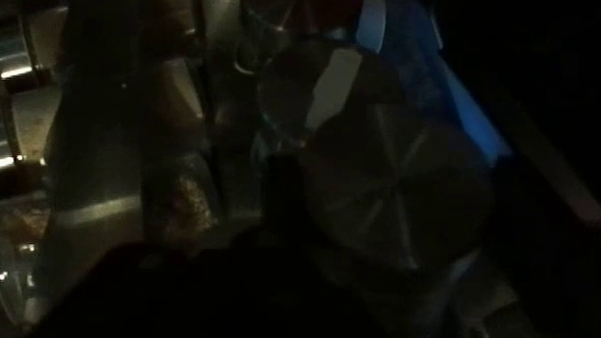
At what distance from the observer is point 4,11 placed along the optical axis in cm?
39.0

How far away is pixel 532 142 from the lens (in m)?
0.33

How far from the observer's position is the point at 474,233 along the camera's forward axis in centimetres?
15.0

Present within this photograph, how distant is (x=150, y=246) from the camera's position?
11.9cm
